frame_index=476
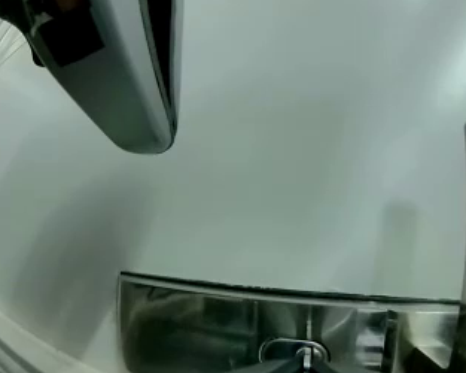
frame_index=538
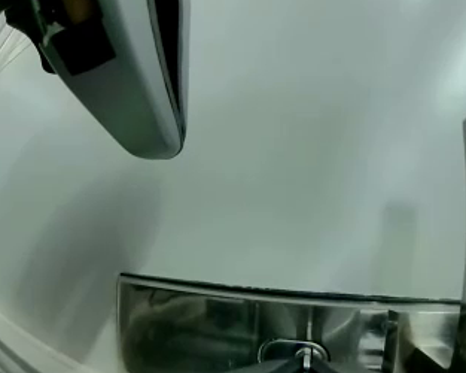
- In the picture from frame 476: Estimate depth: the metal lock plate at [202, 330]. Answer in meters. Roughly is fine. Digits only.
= 0.12
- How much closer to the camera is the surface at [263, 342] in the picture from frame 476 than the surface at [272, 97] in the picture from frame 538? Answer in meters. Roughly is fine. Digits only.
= 0.06
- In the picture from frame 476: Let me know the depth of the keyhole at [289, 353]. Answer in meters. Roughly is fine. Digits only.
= 0.10
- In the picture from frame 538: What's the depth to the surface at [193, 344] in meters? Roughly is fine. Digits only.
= 0.12
